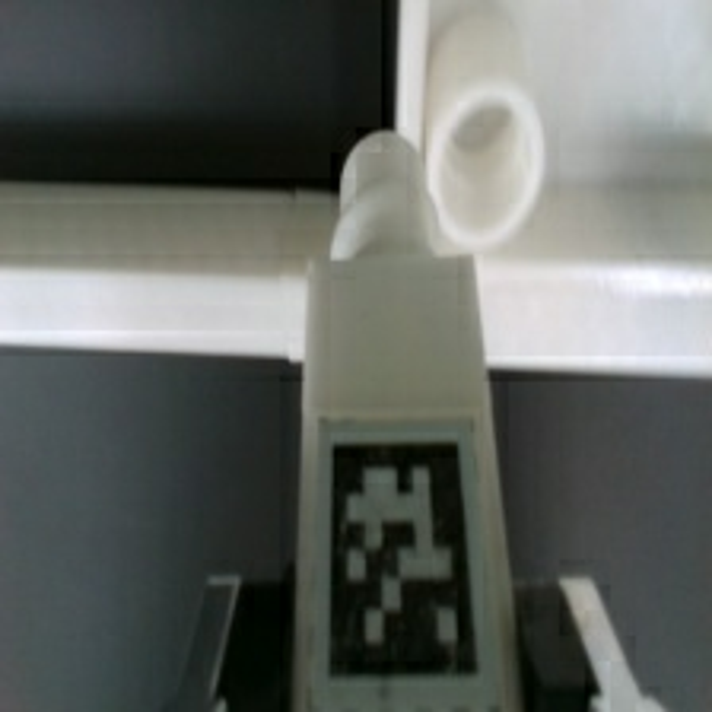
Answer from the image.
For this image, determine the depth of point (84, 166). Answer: Close to 18.8 centimetres.
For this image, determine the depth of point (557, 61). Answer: Close to 16.0 centimetres.
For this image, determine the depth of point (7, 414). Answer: Close to 24.6 centimetres.
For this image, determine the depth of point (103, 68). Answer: Close to 17.2 centimetres.
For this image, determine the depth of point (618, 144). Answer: Close to 16.9 centimetres.
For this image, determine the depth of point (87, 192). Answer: Close to 18.9 centimetres.
